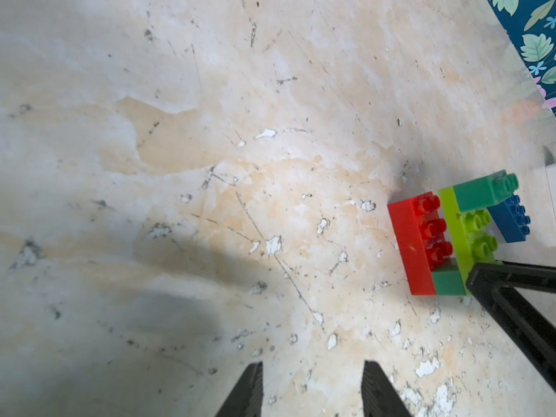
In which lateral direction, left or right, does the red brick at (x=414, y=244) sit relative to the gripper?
right

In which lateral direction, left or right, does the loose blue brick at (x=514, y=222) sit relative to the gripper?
right

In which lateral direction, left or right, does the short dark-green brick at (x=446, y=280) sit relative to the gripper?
right

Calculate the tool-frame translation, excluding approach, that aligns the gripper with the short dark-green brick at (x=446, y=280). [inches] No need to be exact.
right 3 in, then down 1 in

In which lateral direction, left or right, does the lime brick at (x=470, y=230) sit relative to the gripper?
right

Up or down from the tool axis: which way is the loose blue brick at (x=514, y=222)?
down

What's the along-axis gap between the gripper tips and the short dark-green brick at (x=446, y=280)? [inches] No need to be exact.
3 in

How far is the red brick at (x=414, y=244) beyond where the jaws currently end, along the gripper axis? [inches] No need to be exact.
4 in

